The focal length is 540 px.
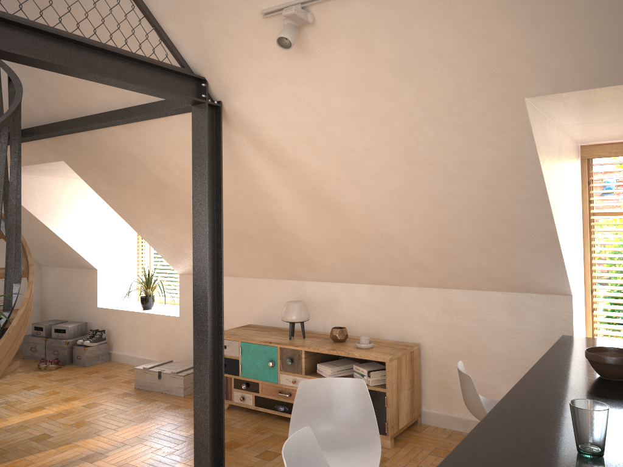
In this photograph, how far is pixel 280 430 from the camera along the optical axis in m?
4.18

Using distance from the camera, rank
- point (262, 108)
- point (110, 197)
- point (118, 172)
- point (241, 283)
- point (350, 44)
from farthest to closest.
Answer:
point (241, 283) → point (110, 197) → point (118, 172) → point (262, 108) → point (350, 44)

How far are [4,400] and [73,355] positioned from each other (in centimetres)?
130

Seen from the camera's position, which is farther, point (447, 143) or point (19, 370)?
point (19, 370)

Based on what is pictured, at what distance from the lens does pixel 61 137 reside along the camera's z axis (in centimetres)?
448

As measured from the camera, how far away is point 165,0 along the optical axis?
9.67ft

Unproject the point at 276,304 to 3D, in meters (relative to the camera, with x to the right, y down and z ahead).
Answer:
(-0.33, 0.90, 5.13)

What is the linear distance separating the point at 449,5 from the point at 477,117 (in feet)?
2.13

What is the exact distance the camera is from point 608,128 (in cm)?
351

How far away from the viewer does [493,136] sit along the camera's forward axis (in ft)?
9.45

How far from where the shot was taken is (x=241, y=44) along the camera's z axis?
2999 millimetres

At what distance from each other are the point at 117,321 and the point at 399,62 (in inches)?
200

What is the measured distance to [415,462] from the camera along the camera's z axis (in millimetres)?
3590

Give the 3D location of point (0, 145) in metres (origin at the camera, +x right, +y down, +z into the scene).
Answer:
(-1.63, -0.34, 2.82)

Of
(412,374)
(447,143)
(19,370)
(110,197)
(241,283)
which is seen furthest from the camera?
(19,370)

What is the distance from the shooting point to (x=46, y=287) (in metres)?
7.29

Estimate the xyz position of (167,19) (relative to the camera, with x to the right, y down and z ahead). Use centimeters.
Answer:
(-82, -108, 305)

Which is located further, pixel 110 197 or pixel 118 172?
pixel 110 197

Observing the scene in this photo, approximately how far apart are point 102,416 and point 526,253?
3.64 metres

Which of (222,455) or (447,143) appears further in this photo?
(222,455)

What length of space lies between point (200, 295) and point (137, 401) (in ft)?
7.32

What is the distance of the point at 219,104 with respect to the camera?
3.41 metres

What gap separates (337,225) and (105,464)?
2283 mm
